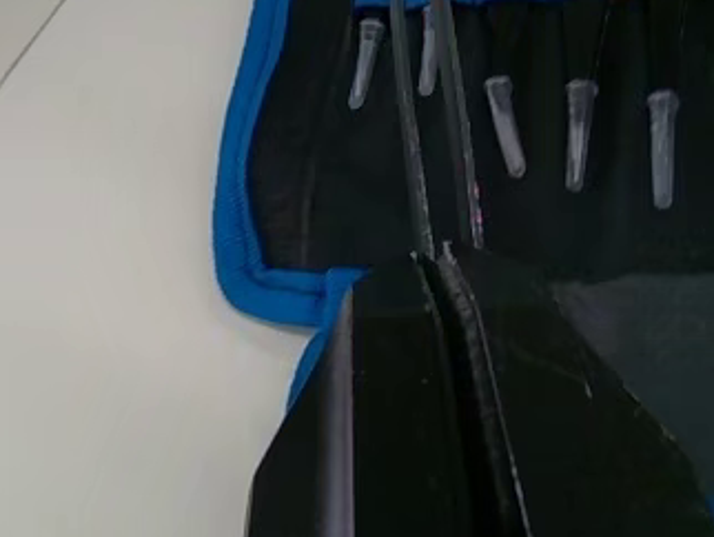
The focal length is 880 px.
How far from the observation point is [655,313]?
0.494 ft

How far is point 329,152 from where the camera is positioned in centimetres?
19.1

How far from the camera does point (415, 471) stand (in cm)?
6.2

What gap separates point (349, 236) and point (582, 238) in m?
0.047

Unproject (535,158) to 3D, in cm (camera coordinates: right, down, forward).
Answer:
(3.5, -2.2, 17.2)

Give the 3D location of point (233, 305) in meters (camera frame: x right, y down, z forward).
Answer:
(-0.025, 0.007, 0.182)

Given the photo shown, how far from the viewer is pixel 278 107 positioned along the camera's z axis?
200mm

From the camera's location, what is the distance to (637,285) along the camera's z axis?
15.4cm

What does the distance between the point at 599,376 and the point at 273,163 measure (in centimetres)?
13.4

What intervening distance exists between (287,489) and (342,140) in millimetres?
135

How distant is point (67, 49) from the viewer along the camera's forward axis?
0.242 metres

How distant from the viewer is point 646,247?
0.516 feet

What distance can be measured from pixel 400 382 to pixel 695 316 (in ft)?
0.316

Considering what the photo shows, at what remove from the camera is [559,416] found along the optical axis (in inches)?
2.58

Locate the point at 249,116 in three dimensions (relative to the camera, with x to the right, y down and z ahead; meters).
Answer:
(-0.025, -0.036, 0.202)

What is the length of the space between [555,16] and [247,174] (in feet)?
0.251

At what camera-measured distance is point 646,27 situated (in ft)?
0.591

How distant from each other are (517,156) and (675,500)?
0.119 metres
